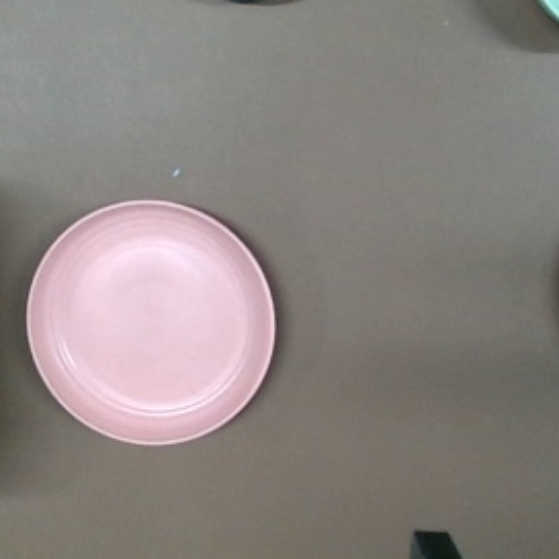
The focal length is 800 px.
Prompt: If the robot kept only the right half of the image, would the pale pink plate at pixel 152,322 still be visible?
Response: no

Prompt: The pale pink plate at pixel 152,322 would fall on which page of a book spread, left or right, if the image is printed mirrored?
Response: right

